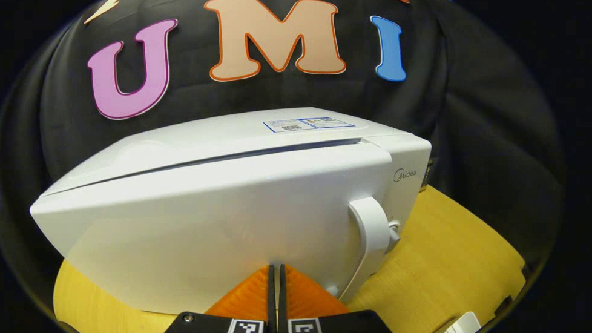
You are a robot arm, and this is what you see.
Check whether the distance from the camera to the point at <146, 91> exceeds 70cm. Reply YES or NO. NO.
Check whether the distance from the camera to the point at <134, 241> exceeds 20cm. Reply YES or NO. NO.
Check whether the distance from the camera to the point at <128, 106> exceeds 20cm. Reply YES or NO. YES.
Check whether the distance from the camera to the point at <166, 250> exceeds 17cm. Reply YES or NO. NO.
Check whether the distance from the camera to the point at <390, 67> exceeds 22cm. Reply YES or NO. YES.
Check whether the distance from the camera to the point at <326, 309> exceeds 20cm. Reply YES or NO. NO.
